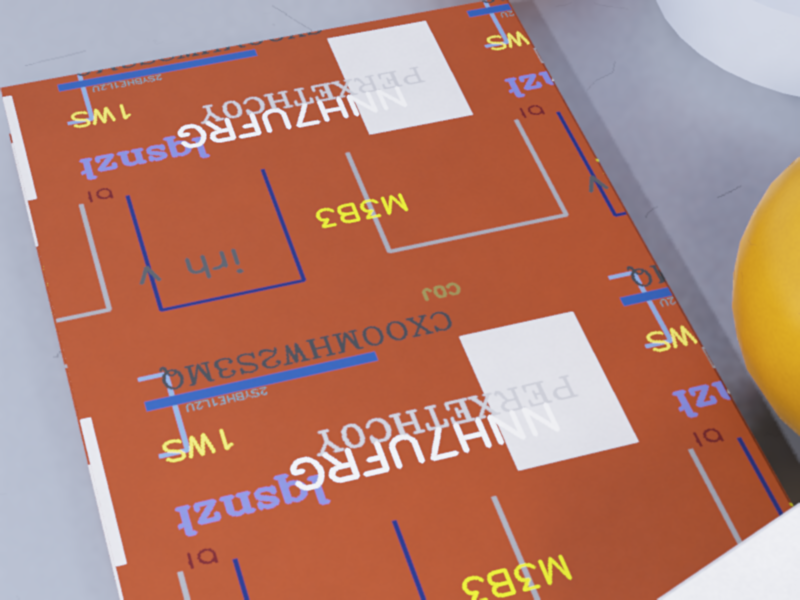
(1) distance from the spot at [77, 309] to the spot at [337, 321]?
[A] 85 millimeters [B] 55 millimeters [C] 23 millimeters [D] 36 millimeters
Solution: B
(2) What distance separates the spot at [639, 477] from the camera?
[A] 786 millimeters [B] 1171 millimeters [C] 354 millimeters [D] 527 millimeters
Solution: C
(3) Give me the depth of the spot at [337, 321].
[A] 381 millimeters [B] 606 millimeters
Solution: A
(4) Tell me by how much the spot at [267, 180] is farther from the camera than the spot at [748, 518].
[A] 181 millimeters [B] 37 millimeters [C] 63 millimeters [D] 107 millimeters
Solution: C
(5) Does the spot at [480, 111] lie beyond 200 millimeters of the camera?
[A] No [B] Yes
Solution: B
